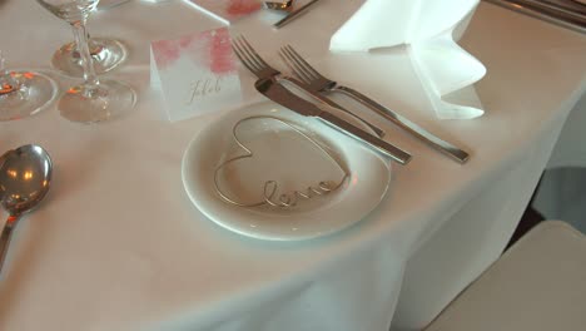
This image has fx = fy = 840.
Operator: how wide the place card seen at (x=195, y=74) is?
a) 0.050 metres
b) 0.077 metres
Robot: b
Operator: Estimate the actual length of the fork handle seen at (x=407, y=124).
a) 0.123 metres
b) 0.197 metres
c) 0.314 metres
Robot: a
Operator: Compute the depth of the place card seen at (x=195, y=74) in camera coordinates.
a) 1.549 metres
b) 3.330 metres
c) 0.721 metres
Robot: c
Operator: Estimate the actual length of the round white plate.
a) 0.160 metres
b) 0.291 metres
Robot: a
